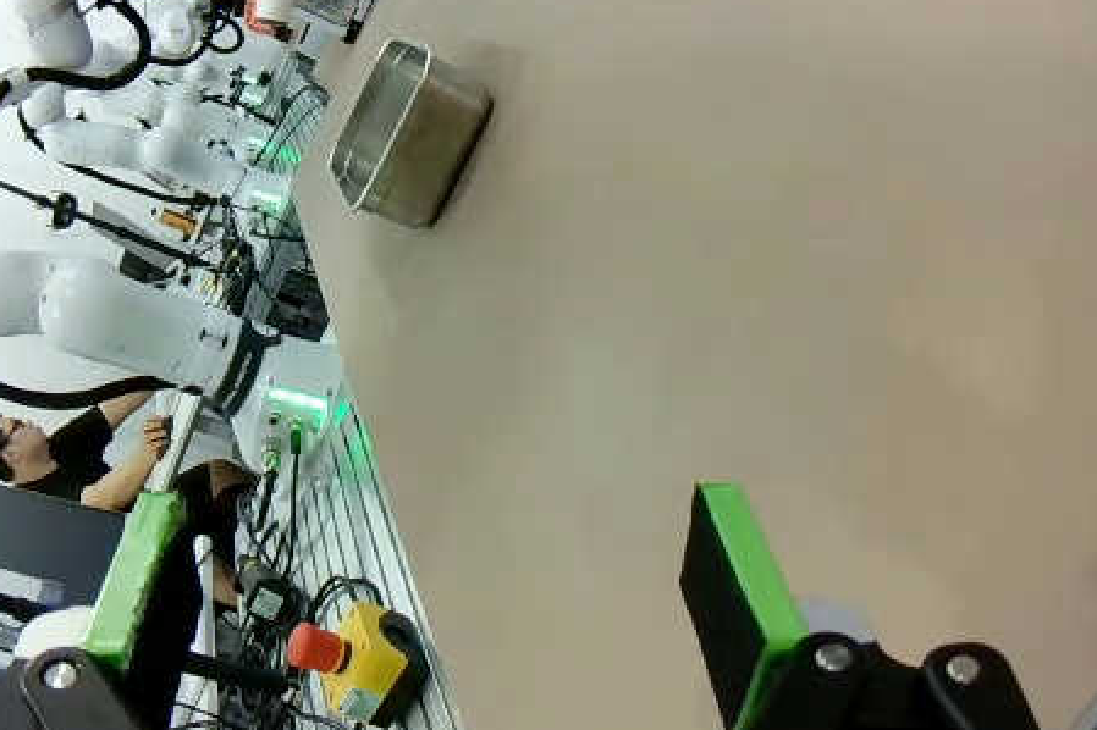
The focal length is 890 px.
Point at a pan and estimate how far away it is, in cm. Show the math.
Position in the image: (409, 130)
Opposite edges: (371, 213), (445, 65)
Apparent size = √((445 - 371)² + (213 - 65)²) = 165 px
Actual size ≈ 11.2 cm
Depth = focal length · actual size / apparent size = 890 · 11.2 / 165 = 60.4 cm
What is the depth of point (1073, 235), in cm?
18.8
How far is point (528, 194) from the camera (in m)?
0.50
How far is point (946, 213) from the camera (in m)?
0.23
